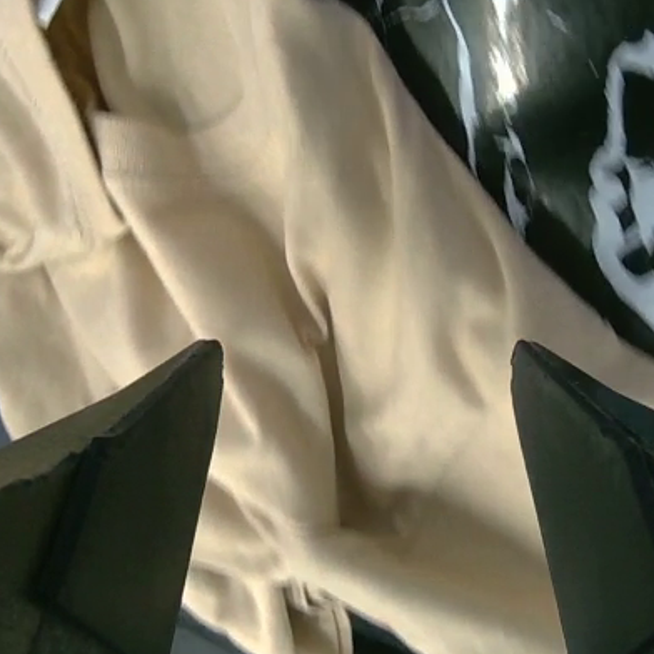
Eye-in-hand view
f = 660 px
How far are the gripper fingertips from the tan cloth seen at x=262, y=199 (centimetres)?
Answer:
6.9 cm
